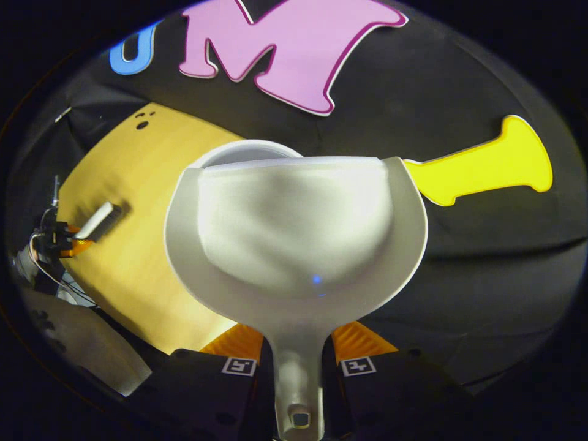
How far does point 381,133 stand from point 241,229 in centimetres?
27.8

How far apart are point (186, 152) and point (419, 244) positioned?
66.0 centimetres

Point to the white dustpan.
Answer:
[297, 238]

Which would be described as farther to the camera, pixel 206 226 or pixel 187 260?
pixel 206 226

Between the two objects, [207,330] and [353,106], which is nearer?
[353,106]

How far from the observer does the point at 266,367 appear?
0.222 ft

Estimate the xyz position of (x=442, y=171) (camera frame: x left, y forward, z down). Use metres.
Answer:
(-0.261, 0.263, -0.101)

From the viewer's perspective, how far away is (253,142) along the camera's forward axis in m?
0.323

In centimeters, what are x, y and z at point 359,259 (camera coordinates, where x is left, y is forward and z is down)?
(-5.5, 15.4, 3.7)

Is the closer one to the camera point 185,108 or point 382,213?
point 382,213

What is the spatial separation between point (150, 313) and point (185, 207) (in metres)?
0.448

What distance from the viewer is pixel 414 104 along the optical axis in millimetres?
178

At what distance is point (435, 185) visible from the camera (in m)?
0.303

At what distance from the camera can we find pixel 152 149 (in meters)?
0.499

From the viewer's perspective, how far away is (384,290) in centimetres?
11.9

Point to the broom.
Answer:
(96, 222)

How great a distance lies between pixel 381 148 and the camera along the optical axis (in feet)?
1.009

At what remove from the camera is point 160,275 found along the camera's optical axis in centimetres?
39.9

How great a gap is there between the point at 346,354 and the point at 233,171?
7.09 inches

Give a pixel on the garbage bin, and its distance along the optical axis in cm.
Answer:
(246, 150), 33.2 cm
